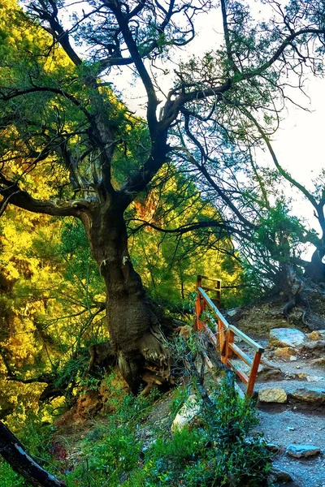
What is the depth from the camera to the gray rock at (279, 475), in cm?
361.1
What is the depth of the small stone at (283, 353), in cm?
774.2
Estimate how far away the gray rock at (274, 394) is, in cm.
532.8
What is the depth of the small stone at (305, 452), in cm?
402.7
